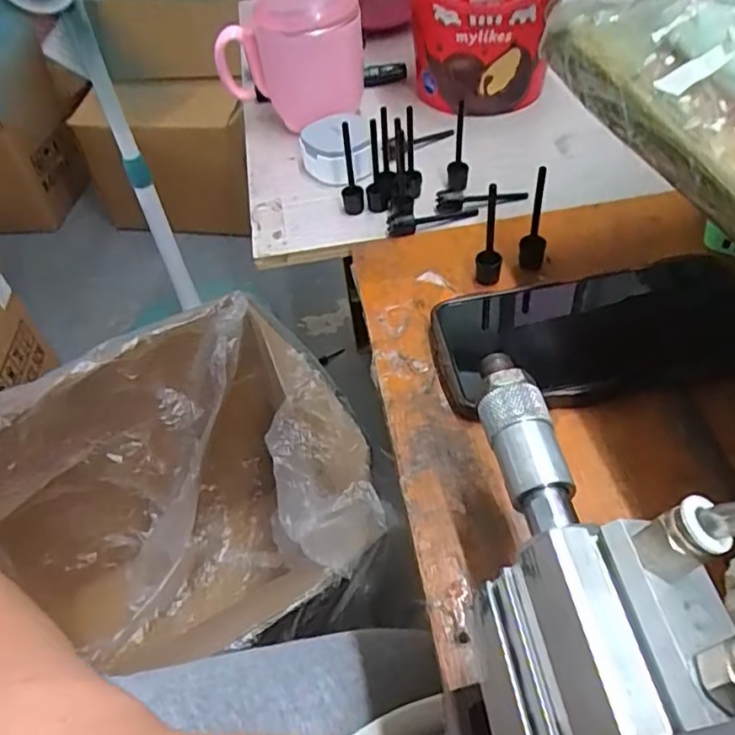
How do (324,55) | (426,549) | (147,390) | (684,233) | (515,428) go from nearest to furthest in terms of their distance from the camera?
(515,428) < (426,549) < (684,233) < (324,55) < (147,390)

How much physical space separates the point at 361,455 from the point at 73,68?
5.654ft

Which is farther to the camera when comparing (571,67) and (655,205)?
(655,205)

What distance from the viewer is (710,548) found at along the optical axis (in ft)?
0.487

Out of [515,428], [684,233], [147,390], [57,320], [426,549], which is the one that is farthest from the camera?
[57,320]

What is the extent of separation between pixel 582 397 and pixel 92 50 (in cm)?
95.5

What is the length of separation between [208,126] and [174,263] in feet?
0.979

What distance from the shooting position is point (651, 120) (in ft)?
0.761

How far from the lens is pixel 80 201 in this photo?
175.2 centimetres

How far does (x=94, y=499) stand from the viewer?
0.887 m

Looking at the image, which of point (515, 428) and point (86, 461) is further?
point (86, 461)

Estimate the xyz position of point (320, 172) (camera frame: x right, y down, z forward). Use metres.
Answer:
(-0.034, -0.142, 0.453)

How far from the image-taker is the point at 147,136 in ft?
4.404

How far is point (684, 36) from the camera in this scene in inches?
9.52

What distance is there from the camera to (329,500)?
0.637 meters

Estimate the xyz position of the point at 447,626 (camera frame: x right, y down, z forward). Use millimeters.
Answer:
(32, 101, 243)

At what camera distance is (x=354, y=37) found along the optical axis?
0.469 m

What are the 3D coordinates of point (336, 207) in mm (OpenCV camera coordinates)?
(-21, -111, 431)

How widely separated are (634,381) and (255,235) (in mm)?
259

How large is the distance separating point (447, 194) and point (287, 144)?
149 mm

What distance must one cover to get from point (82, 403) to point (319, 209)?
470mm

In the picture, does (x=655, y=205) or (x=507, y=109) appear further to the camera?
(x=507, y=109)

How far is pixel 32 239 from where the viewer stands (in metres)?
1.656
